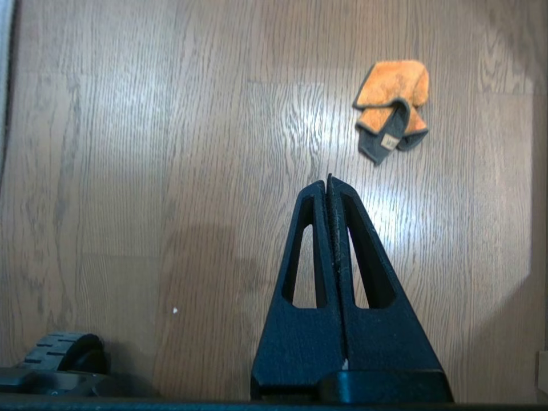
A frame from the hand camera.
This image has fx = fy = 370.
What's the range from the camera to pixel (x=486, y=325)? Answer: around 56.7cm
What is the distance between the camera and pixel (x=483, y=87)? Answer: around 59.2cm
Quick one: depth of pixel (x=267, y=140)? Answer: around 60.1cm
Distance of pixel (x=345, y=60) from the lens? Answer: around 60.4cm
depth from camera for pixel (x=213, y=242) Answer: around 59.6cm
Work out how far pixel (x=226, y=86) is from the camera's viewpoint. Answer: around 61.1cm
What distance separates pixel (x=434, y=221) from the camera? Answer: around 58.1cm
